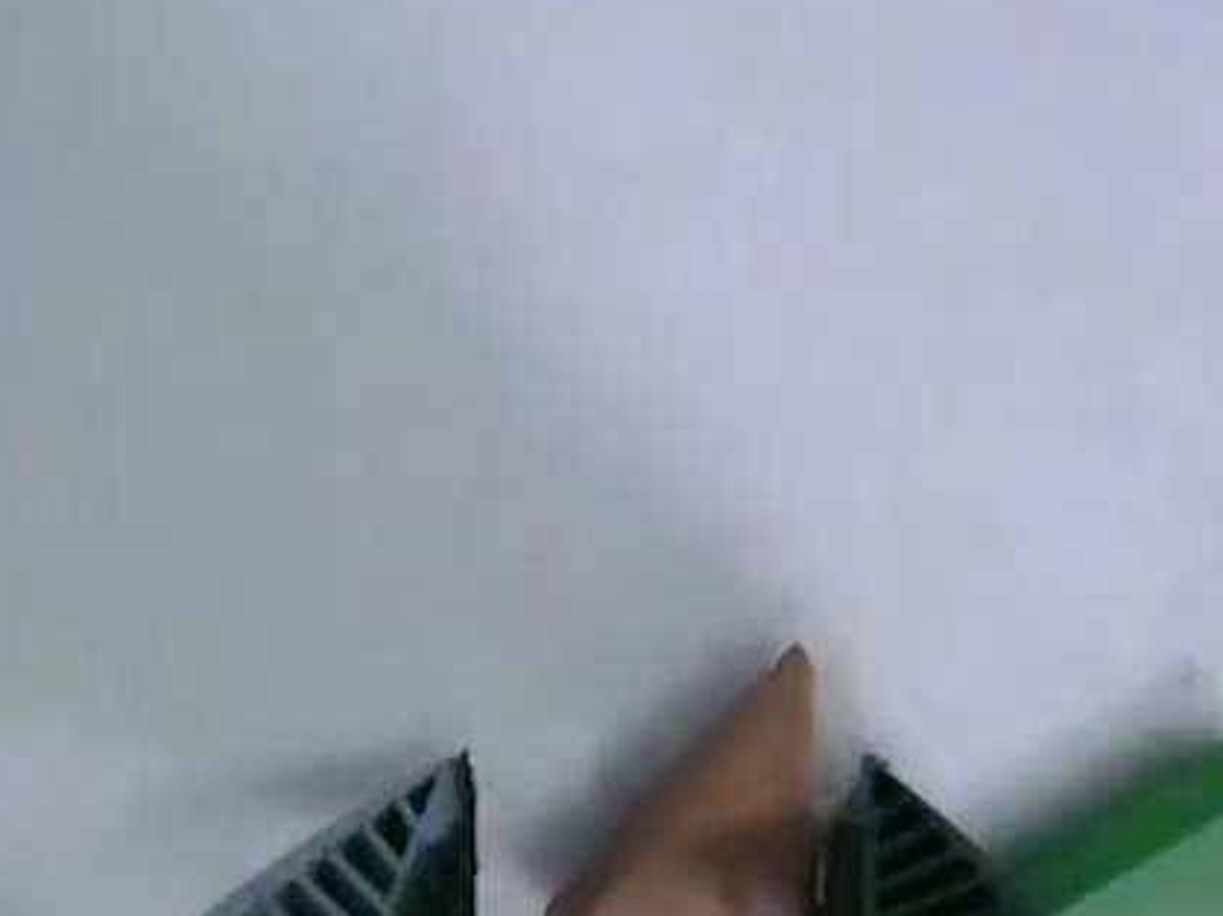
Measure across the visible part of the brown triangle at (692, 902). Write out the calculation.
Physical size ~ 2.4 cm
Opposite edges: (551, 904), (805, 901)
Size in the image = sqrt((805 - 551)**2 + (904 - 901)**2) = 254 px
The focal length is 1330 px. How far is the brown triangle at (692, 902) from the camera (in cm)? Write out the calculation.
Depth = focal length * physical size / size in the image = 1330 * 2.4 / 254 = 12.6 cm
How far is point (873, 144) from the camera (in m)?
0.114
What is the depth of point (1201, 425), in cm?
12.0
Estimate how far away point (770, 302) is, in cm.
11.5
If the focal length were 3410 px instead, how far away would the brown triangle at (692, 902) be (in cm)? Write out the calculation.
Depth = focal length * physical size / size in the image = 3410 * 2.4 / 254 = 32.2 cm
